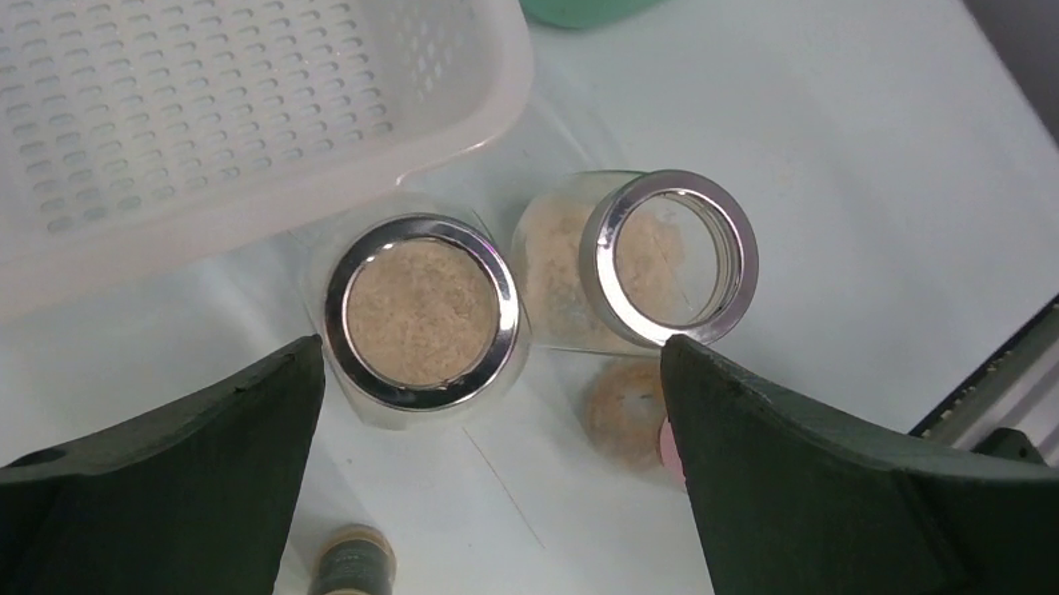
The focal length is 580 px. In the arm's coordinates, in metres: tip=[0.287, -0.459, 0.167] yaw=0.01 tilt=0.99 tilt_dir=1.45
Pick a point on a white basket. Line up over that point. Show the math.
White basket: at (262, 218)
Going straight down, the gripper lands at: (464, 347)
Offset right in the picture ≈ -0.069 m
Offset up in the picture ≈ 0.043 m
Picture right, in the arm's axes = (cos(yaw), sin(yaw)) = (cos(0.01), sin(0.01)) = (1.000, 0.010)
Picture up, in the arm's axes = (-sin(yaw), cos(yaw)) = (-0.010, 1.000)
Move = offset right * picture right + offset up * picture up = -0.069 * (1.000, 0.010) + 0.043 * (-0.010, 1.000) = (-0.069, 0.042) m
Goal = tip + move = (0.287, -0.459) + (-0.069, 0.042) = (0.218, -0.417) m
Length of the move = sqrt((-0.069)^2 + 0.042^2) = 0.081 m
Lined up before the move (within 0.02 m)? 0.081 >= 0.02, so no
